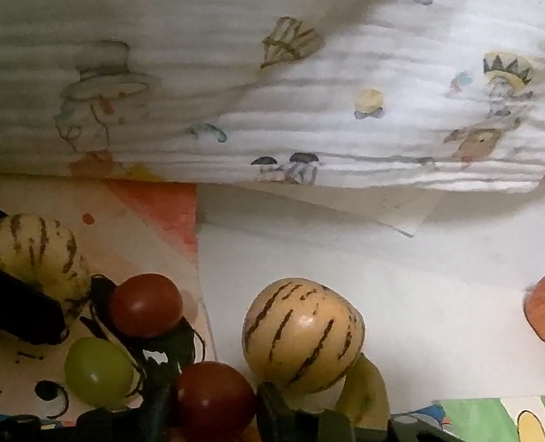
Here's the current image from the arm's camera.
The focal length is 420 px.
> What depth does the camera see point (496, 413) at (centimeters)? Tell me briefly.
In camera coordinates, point (496, 413) has a depth of 22.7 cm.
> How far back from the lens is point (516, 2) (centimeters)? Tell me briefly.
The image puts point (516, 2) at a depth of 18.5 cm.
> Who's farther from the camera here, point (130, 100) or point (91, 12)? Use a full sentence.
Of point (130, 100) and point (91, 12), the more distant from the viewpoint is point (130, 100).
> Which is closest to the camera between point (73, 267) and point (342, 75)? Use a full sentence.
Of point (73, 267) and point (342, 75), the lower depth value goes to point (73, 267).
